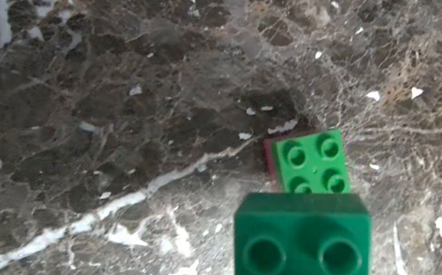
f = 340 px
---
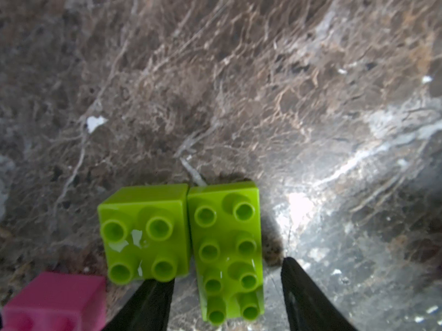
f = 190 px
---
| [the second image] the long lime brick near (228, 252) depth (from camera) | 3 inches |
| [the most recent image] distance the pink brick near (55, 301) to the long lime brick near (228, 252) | 3 inches |
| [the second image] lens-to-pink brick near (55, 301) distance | 3 inches |
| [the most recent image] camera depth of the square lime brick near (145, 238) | 3 inches |
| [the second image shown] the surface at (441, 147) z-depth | 3 inches |
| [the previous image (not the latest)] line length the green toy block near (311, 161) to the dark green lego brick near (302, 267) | 3 inches |
